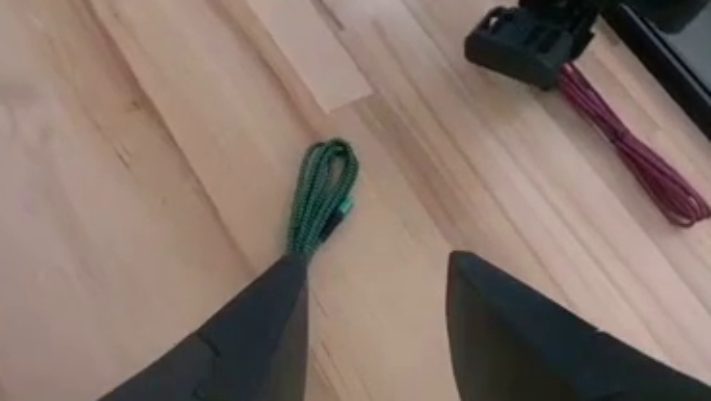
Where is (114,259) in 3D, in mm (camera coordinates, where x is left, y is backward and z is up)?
(118, -302, -29)

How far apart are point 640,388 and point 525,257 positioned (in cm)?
34.1

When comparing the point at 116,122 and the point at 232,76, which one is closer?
the point at 116,122

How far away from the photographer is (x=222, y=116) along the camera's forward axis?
359mm

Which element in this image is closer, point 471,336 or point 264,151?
point 471,336

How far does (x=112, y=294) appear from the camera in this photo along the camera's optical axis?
0.970 feet

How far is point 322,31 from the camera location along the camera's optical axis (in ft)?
1.368

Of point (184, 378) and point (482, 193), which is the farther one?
point (482, 193)

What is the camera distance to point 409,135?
40.6 centimetres

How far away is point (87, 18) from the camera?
0.355m

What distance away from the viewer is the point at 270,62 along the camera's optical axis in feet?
1.281

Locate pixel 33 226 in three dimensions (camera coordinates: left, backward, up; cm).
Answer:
(15.6, -29.5, -1.3)

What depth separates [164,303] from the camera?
0.992ft

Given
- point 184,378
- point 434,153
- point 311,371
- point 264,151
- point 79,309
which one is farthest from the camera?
point 434,153

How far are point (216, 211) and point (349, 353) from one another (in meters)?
0.102

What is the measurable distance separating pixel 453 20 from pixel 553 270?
0.200 meters

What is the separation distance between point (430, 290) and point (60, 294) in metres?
0.195

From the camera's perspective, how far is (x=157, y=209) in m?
0.322

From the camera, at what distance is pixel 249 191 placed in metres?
0.345

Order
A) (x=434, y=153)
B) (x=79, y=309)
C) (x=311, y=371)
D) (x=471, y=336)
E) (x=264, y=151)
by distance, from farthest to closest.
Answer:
(x=434, y=153), (x=264, y=151), (x=311, y=371), (x=79, y=309), (x=471, y=336)

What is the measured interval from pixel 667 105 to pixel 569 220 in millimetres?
175

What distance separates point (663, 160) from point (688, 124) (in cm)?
8.7

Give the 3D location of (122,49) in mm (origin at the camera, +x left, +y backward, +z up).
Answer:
(136, -355, 88)
